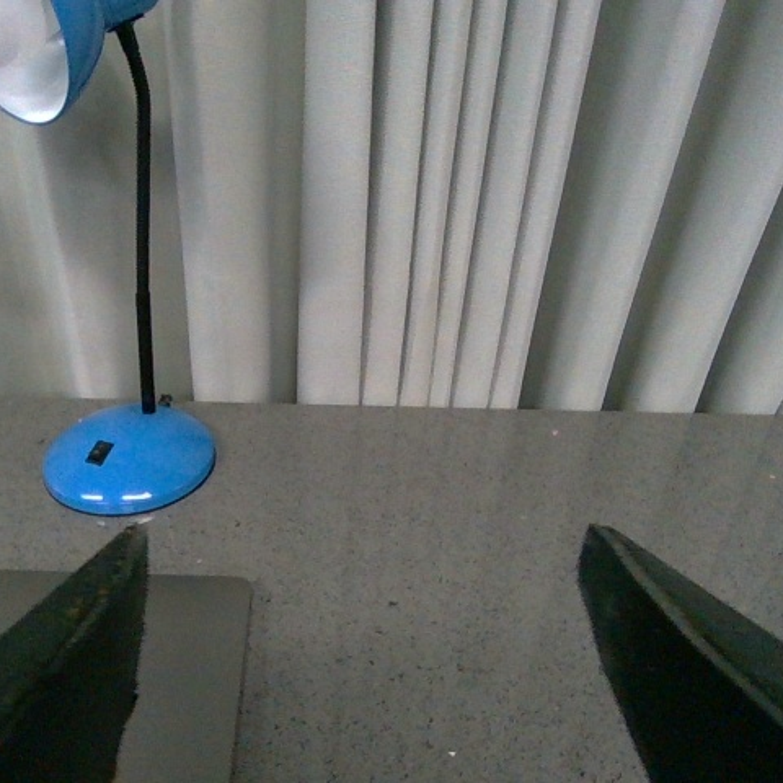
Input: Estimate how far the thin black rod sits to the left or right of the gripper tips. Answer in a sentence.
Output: It comes to 4.8 inches to the left.
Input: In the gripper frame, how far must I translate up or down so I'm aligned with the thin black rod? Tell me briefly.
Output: A correction of 2.6 inches up.
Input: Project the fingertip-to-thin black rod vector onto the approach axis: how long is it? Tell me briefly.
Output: 15.8 inches from the fingertips.
